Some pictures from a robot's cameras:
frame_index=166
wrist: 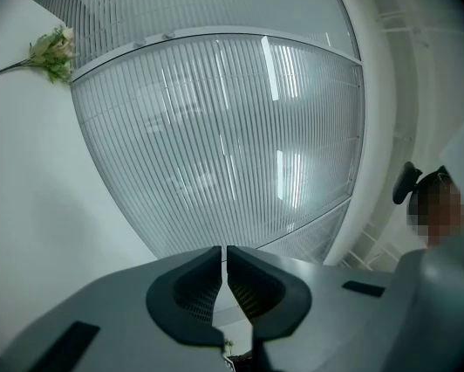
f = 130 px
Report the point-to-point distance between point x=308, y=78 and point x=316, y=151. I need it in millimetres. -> 377
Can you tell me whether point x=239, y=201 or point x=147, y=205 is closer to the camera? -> point x=147, y=205
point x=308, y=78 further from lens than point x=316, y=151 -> No
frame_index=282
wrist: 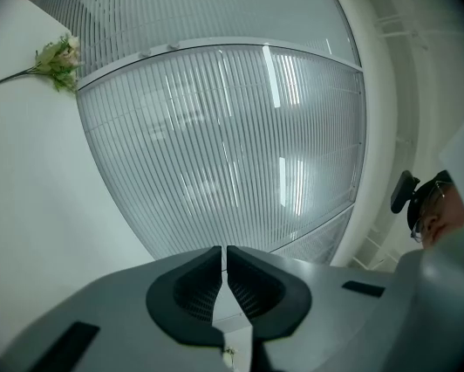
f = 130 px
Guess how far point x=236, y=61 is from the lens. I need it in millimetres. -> 367
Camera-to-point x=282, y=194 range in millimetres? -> 660
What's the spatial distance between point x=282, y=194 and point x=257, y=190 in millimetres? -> 156
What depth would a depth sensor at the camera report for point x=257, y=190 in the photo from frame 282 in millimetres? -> 599
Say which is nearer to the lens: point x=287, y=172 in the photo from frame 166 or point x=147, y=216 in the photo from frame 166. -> point x=147, y=216 in the photo from frame 166
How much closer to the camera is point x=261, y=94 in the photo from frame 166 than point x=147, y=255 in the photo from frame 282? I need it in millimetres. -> 78
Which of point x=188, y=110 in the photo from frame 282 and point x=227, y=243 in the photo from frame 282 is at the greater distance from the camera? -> point x=227, y=243 in the photo from frame 282
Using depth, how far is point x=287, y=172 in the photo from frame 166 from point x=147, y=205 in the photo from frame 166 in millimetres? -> 661
